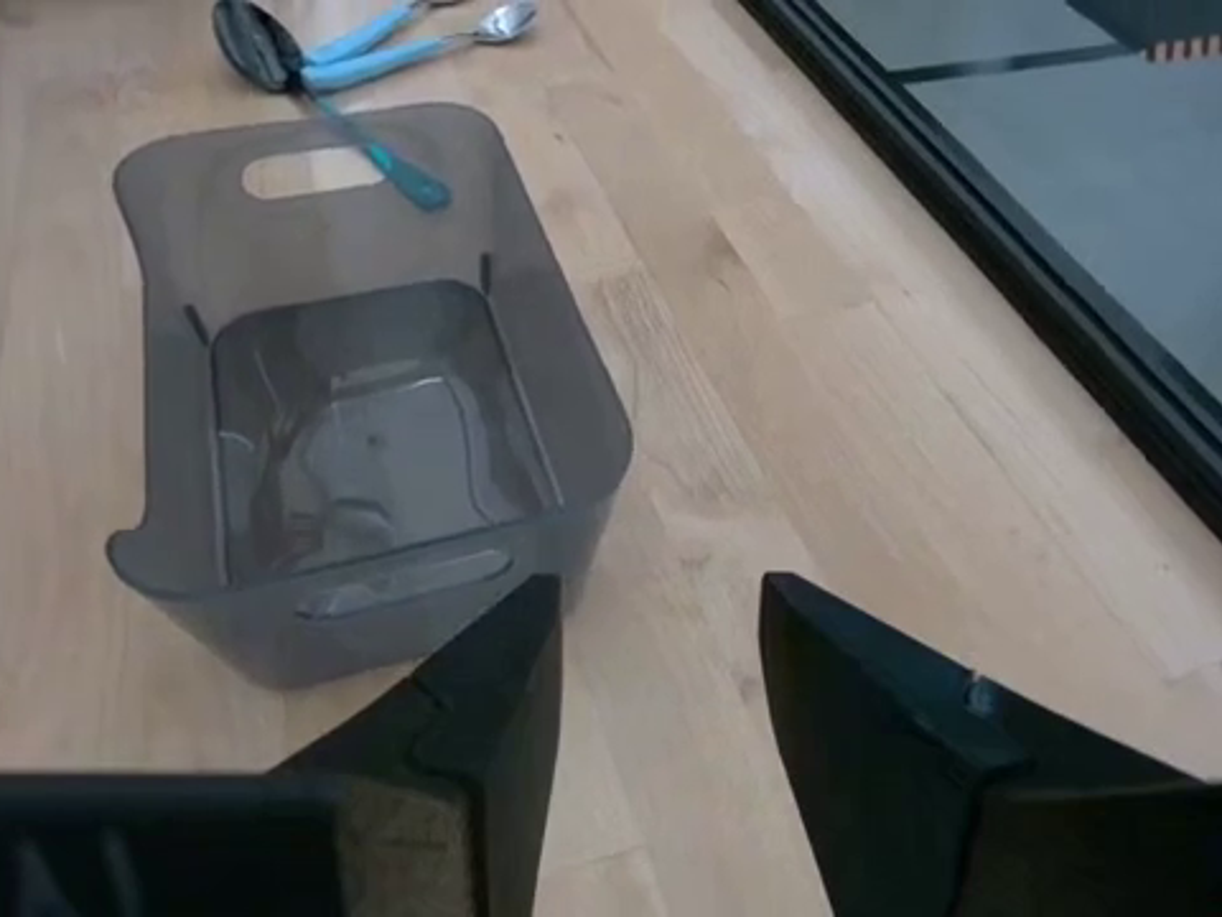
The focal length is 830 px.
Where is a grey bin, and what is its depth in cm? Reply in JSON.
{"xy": [390, 434], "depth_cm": 32.5}
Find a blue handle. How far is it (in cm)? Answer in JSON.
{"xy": [329, 77], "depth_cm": 45.8}
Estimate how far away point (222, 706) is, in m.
0.260
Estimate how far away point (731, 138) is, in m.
0.456
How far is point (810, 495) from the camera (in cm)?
32.0
